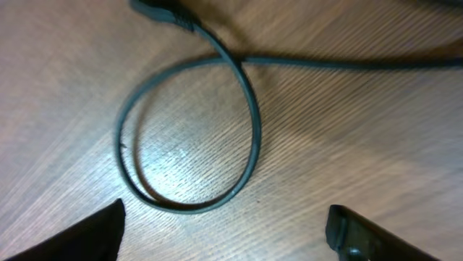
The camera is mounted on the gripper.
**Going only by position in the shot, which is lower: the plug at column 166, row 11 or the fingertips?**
The fingertips

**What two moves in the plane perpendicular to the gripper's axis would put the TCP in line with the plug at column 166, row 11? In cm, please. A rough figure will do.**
Left: 4 cm, up: 8 cm

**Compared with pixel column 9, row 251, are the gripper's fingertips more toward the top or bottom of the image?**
Top

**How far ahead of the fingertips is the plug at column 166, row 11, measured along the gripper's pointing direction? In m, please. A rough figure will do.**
0.08 m

